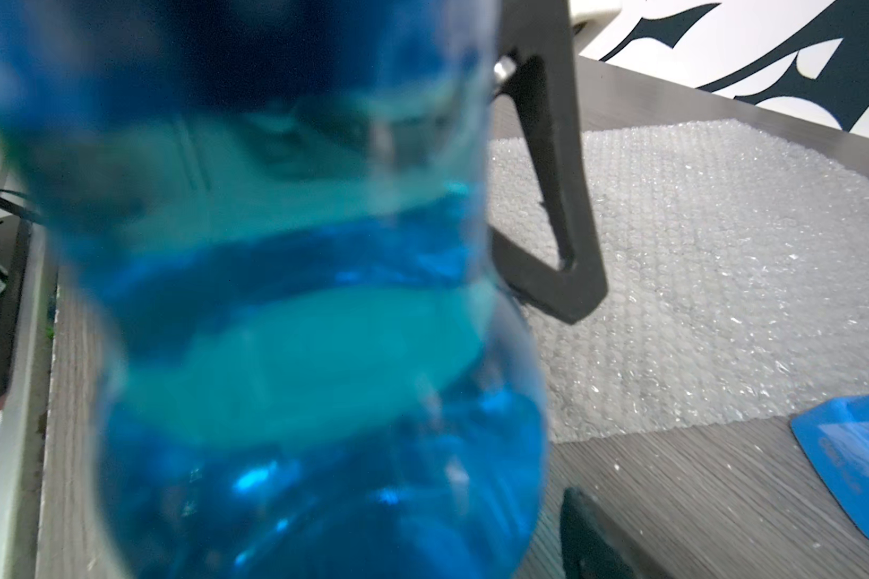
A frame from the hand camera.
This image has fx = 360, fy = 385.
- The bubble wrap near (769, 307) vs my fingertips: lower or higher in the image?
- Higher.
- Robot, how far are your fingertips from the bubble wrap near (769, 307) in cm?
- 24.8 cm.
